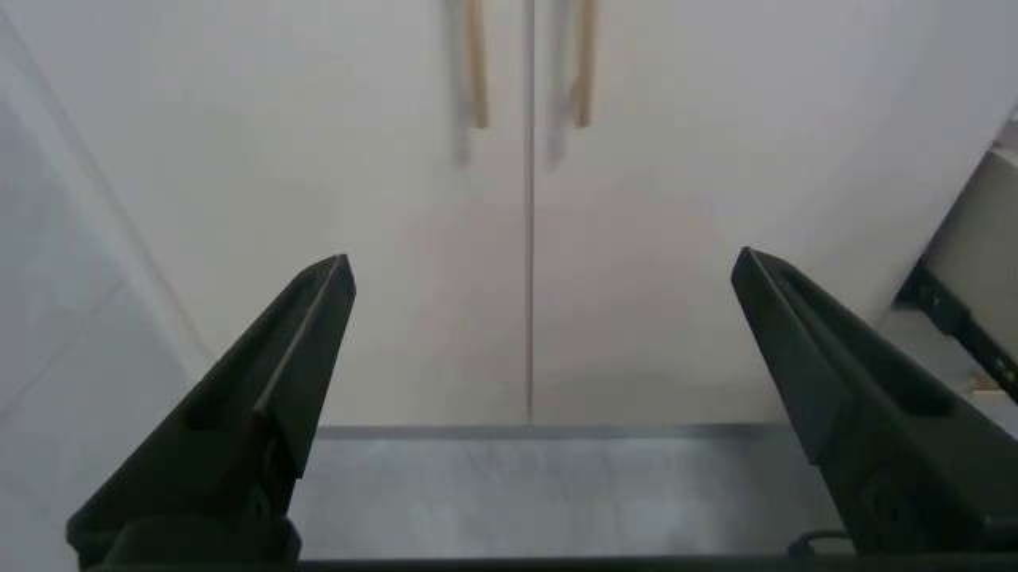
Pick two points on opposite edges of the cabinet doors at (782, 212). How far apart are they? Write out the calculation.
Real size ≈ 39.3 cm
Endpoints: (536, 212), (945, 212)
Apparent size = 945 - 536 = 409 px
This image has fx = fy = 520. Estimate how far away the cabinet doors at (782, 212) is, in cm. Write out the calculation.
Depth = focal length × real size / apparent size = 520 × 39.3 / 409 = 50.0 cm
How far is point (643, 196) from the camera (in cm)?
47.0
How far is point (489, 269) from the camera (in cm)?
53.0
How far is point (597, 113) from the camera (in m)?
0.42
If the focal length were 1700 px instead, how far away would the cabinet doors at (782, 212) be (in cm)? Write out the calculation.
Depth = focal length × real size / apparent size = 1700 × 39.3 / 409 = 163.3 cm
